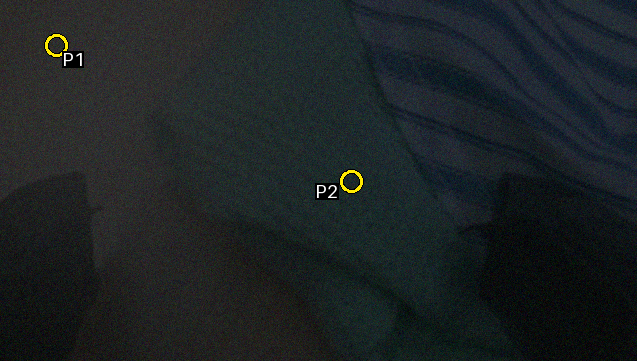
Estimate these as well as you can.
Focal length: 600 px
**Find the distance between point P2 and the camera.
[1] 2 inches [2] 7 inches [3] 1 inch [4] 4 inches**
[4] 4 inches

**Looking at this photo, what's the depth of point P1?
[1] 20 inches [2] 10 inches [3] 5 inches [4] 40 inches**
[3] 5 inches

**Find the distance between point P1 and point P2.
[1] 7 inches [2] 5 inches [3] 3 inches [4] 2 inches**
[3] 3 inches

